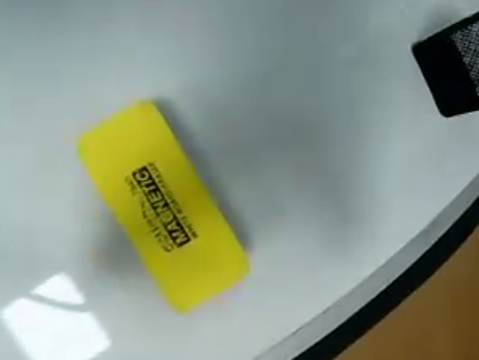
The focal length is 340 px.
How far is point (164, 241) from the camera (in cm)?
17.3
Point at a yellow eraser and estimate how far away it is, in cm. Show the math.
Pixel: (142, 171)
Endpoints: (110, 119), (216, 293)
Apparent size = √((216 - 110)² + (293 - 119)²) = 204 px
True size ≈ 10.8 cm
Distance from the camera = focal length · true size / apparent size = 340 · 10.8 / 204 = 18.0 cm
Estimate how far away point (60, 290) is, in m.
0.192
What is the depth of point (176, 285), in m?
0.175
